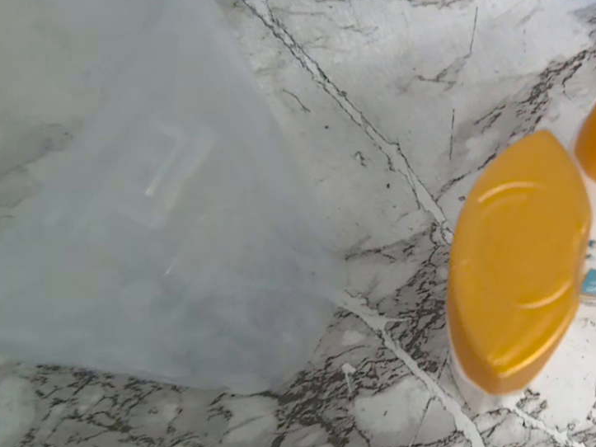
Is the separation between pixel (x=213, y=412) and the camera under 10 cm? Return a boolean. false
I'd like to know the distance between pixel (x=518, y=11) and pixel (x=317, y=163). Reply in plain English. Pixel (x=518, y=11) and pixel (x=317, y=163) are 10.4 cm apart.
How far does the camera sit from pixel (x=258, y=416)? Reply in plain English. In camera coordinates, pixel (x=258, y=416) has a depth of 19.5 cm.
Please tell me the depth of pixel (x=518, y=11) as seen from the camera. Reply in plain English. Pixel (x=518, y=11) is at a depth of 22.4 cm.
